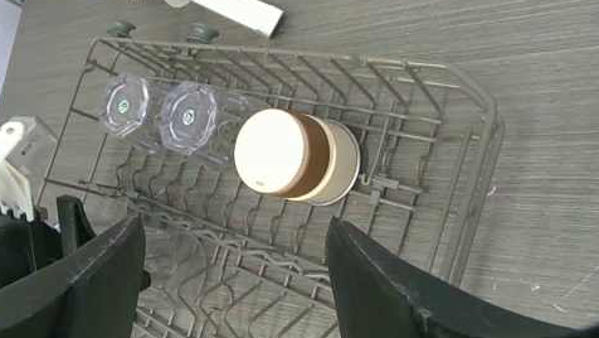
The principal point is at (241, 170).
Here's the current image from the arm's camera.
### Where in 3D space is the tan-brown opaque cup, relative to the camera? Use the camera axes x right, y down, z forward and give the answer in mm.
(37, -11, 363)

